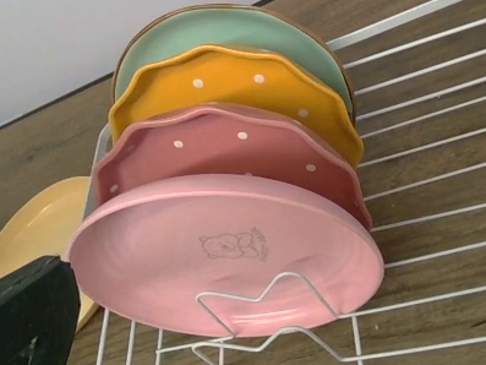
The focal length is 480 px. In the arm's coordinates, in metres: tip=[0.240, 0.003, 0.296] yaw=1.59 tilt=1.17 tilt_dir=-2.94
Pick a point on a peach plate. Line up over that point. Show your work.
Peach plate: at (213, 137)
Where the gripper would land: below the image
Offset right in the image ≈ -0.108 m
Offset up in the image ≈ 0.150 m
Image right, in the arm's axes = (cos(yaw), sin(yaw)) = (cos(1.59), sin(1.59)) = (-0.019, 1.000)
Image up, in the arm's axes = (-sin(yaw), cos(yaw)) = (-1.000, -0.019)
Move = offset right * image right + offset up * image up = -0.108 * (-0.019, 1.000) + 0.150 * (-1.000, -0.019) = (-0.148, -0.111) m
Goal = tip + move = (0.240, 0.003) + (-0.148, -0.111) = (0.092, -0.108) m
Distance to move = sqrt((-0.148)^2 + (-0.111)^2) = 0.185 m
Already lined up (within 0.02 m)? 0.185 >= 0.02, so no
